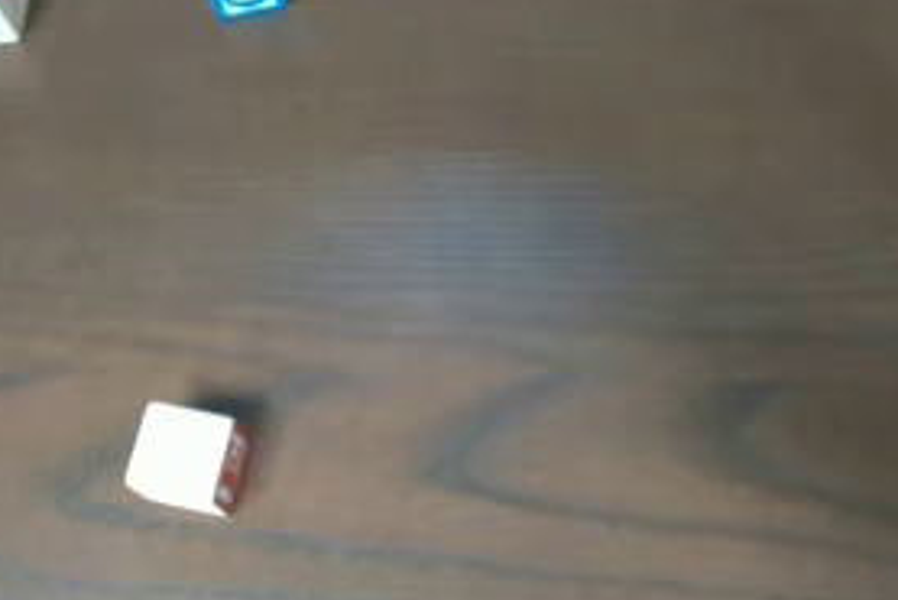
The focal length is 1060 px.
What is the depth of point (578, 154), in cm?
41.0
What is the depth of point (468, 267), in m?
0.399
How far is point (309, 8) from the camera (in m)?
0.443
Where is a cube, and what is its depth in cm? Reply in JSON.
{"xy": [186, 468], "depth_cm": 35.2}
